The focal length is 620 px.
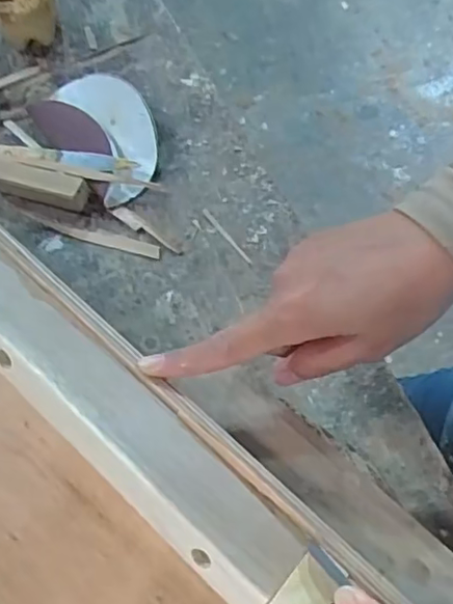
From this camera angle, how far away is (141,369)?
30.5 centimetres

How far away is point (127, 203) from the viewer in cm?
47.4

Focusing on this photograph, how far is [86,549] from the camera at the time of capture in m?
0.34

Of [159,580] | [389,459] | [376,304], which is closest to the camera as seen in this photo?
[376,304]

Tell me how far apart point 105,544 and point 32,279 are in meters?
0.15

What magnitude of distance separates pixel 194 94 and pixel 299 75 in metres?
1.26

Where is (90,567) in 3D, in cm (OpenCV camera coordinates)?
(-7.5, 14.6, 33.8)

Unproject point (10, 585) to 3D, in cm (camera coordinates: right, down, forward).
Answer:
(-12.2, 16.1, 34.7)

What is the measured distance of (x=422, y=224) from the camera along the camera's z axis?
28.6 centimetres

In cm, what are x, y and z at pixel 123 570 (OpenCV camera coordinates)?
(-5.6, 14.5, 33.2)

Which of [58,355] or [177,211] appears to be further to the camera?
[177,211]

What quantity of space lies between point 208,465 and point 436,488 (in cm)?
17.6

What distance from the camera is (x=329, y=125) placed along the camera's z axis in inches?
60.91

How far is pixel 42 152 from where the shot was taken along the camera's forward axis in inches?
18.80

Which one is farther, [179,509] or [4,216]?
[4,216]

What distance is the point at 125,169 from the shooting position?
46.9 centimetres

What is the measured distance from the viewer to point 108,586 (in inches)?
13.13

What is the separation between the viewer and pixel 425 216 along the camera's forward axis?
28.7 cm

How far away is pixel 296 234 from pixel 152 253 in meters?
0.11

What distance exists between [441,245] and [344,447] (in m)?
0.16

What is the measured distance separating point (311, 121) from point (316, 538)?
1425 mm

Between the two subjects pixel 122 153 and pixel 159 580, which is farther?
pixel 122 153

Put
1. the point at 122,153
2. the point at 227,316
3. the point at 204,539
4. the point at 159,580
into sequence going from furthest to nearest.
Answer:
the point at 122,153, the point at 227,316, the point at 159,580, the point at 204,539
